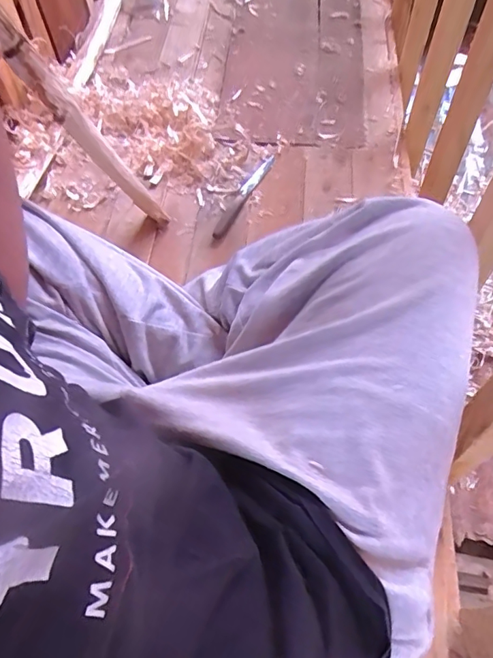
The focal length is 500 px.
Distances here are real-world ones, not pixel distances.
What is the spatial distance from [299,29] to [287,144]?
1.362ft

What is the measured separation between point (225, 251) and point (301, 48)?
1.738 ft

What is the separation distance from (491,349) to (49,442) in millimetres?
1276

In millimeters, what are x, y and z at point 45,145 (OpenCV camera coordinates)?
(-344, -313, 859)

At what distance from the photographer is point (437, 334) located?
45.6 cm

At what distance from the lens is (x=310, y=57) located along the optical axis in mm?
1023

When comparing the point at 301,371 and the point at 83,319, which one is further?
the point at 83,319

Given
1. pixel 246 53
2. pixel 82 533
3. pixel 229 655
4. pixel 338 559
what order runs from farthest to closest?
pixel 246 53 > pixel 338 559 > pixel 229 655 > pixel 82 533

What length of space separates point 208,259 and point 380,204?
349 millimetres

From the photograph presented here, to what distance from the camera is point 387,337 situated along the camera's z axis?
44.9cm

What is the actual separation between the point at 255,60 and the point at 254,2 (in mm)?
247

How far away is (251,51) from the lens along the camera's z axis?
106.1 cm

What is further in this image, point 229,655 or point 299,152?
point 299,152

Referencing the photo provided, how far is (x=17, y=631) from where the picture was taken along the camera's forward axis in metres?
0.15

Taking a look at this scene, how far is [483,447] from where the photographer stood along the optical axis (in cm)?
54.0

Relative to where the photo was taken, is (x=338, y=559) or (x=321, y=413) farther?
(x=321, y=413)

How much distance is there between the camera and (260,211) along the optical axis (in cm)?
84.6

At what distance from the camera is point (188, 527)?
330mm

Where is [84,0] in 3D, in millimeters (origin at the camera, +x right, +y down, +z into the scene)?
(-364, -739, 1132)

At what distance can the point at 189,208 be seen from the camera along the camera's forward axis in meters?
0.85

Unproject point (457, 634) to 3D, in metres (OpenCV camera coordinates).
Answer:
(0.218, 0.316, 0.520)

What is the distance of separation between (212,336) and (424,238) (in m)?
0.25

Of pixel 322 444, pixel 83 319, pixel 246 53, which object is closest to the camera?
pixel 322 444
